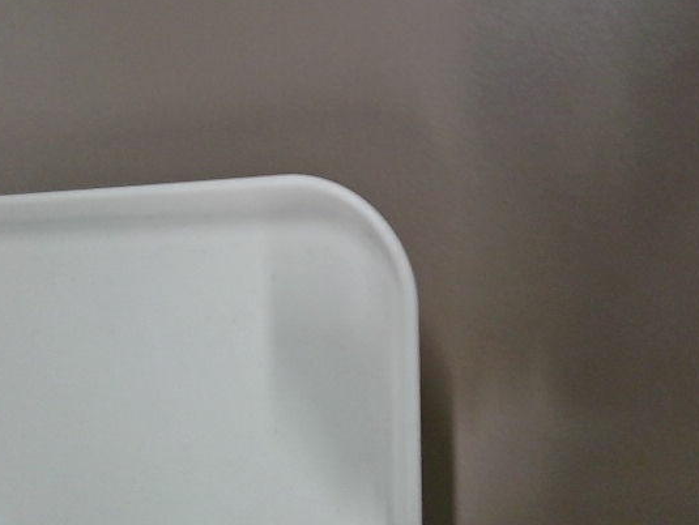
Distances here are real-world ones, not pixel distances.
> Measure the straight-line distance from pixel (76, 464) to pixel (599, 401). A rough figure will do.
0.19 meters
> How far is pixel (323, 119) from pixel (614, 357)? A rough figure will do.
0.14 meters
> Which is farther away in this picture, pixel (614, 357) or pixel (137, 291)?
Pixel (137, 291)
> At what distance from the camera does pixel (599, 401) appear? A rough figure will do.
0.20 meters
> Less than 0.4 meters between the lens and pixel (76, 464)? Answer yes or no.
Yes
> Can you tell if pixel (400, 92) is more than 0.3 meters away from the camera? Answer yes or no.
No
